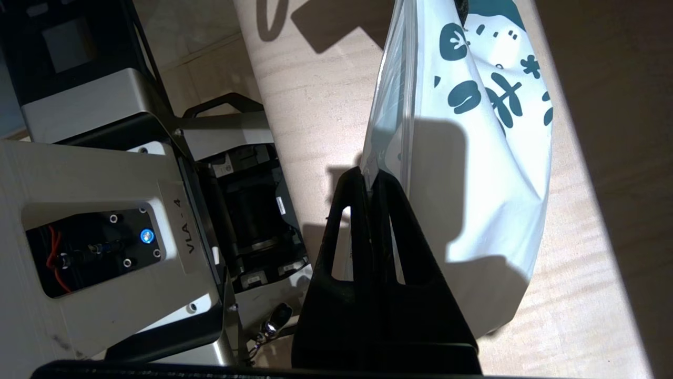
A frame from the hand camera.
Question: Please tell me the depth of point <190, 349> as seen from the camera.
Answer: Somewhere near 0.370 m.

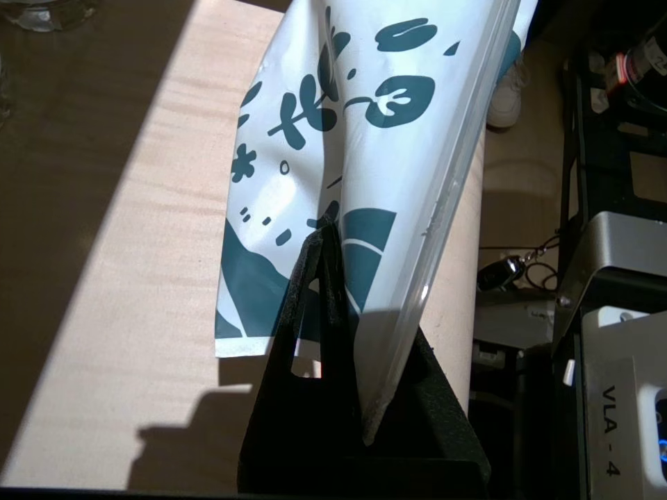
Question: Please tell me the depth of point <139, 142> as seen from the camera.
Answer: Somewhere near 0.241 m.

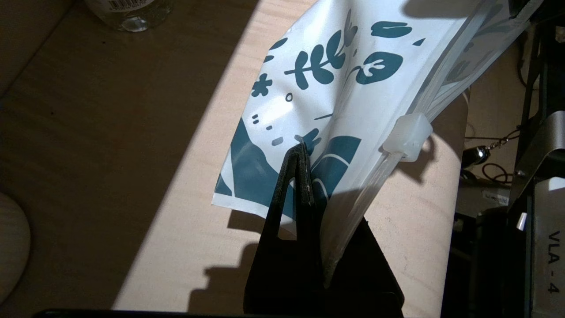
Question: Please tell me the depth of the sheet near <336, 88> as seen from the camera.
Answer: Somewhere near 0.119 m.

